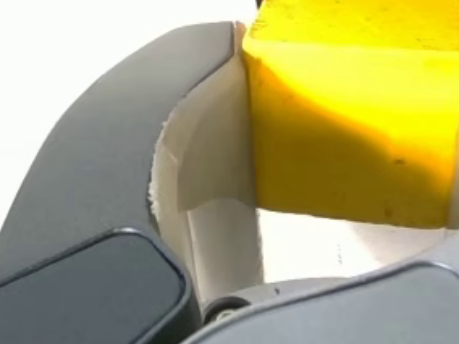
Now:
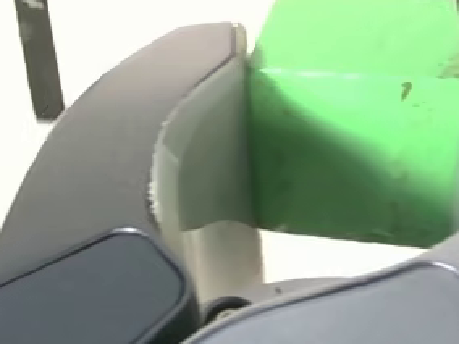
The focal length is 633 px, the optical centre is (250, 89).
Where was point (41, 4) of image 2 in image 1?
out of view
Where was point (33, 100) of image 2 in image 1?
out of view
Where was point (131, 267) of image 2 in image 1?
on the gripper
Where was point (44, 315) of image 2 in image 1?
on the gripper
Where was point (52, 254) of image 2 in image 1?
on the gripper
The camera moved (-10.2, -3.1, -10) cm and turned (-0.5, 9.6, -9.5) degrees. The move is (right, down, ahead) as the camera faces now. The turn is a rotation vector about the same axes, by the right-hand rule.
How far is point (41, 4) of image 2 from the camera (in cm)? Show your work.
Match in image 1: out of view, so can't triangulate
Depth by eye: about 29.8 cm
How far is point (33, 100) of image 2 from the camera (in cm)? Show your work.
Match in image 1: out of view, so can't triangulate
Depth by eye: about 32.5 cm
